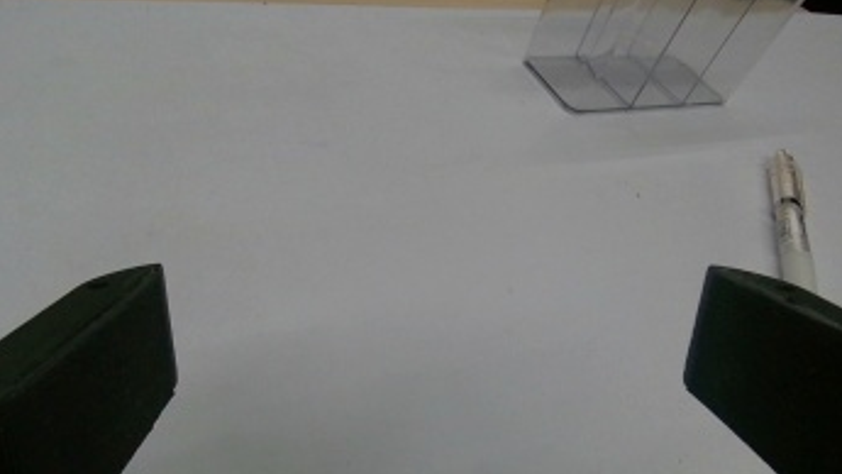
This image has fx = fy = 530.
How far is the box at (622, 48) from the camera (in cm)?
31.5
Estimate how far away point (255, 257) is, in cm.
19.1
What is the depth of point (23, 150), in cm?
20.1
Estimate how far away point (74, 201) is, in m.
0.191
